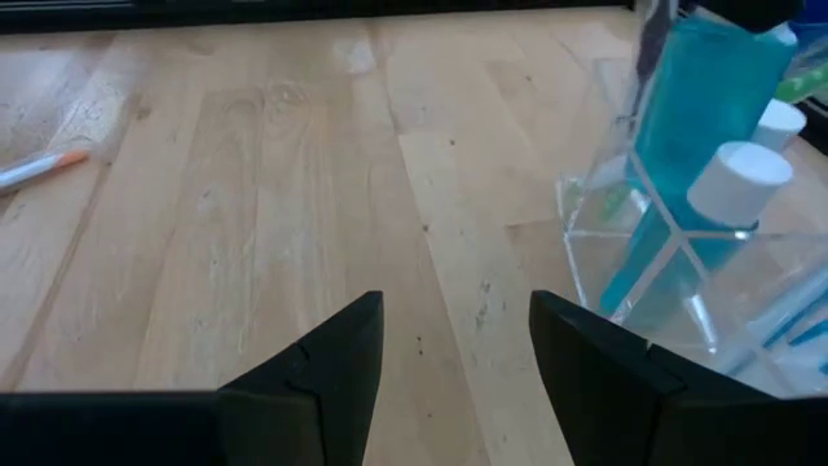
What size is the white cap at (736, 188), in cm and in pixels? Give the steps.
Physical span ≈ 2.8 cm
Edges: (714, 221), (765, 148)
Span in pixels = √((765 - 714)² + (221 - 148)²) = 89 px
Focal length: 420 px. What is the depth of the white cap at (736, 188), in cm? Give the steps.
Depth = focal length · physical span / span in pixels = 420 · 2.8 / 89 = 13.2 cm
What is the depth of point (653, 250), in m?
0.16
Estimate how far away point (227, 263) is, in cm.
21.9
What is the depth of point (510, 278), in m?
0.22
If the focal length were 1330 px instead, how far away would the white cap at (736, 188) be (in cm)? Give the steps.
Depth = focal length · physical span / span in pixels = 1330 · 2.8 / 89 = 41.8 cm
